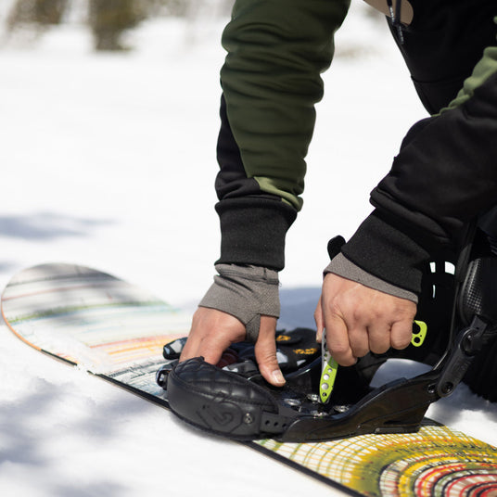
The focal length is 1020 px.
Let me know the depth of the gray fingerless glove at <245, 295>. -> The gray fingerless glove at <245, 295> is at a depth of 113.3 cm.
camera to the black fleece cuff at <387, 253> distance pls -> The depth of the black fleece cuff at <387, 253> is 102.4 cm.
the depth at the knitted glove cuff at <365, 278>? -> From the viewpoint of this photo, the knitted glove cuff at <365, 278> is 102.7 cm away.
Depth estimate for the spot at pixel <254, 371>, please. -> From the viewpoint of this photo, the spot at pixel <254, 371> is 113.5 cm away.
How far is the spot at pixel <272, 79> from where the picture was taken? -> From where the picture was taken, the spot at pixel <272, 79> is about 117.2 cm away.
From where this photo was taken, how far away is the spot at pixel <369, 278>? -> From the lens, the spot at pixel <369, 278> is about 102.6 cm away.
